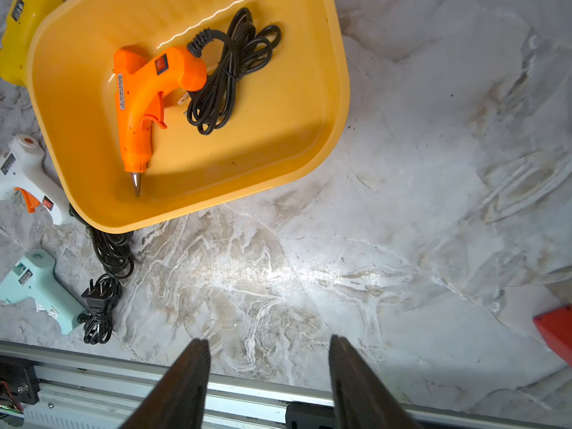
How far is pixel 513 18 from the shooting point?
177mm

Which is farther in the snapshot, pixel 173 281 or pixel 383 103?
pixel 173 281

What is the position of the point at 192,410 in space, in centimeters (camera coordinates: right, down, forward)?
(-3.1, 6.0, 7.7)

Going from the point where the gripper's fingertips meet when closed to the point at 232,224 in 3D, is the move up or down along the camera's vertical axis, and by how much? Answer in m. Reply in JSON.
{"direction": "up", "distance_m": 0.041}

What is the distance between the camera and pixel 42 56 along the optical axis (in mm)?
180

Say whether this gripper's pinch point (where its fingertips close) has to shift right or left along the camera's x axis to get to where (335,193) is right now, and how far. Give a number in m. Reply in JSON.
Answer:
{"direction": "right", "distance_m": 0.049}

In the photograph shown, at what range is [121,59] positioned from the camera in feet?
0.671

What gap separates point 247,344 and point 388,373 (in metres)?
0.147

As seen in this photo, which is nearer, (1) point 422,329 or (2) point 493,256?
(2) point 493,256

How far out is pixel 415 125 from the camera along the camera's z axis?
20.0 centimetres

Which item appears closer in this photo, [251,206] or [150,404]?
[150,404]

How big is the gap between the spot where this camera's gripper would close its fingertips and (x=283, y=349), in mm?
189

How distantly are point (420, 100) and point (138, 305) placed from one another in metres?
0.361

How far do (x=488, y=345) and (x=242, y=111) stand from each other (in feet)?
0.956

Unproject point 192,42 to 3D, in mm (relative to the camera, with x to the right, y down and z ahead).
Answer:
(-70, -118, 172)

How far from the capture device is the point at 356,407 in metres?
0.071

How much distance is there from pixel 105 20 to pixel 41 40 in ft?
0.163

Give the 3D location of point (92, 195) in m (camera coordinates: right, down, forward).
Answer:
(-0.178, -0.016, 0.208)

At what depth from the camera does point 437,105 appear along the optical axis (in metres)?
0.194

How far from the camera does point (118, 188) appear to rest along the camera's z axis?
0.232 meters

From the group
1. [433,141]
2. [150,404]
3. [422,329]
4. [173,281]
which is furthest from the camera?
[173,281]

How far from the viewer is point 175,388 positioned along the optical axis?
0.065m

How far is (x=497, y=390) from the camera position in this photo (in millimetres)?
230

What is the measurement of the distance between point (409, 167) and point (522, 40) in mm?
103

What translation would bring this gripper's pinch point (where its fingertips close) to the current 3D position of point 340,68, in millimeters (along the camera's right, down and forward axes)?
(37, -129, 47)

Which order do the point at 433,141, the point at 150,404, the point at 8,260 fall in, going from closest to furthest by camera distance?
the point at 150,404 → the point at 433,141 → the point at 8,260

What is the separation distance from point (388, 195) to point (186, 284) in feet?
0.752
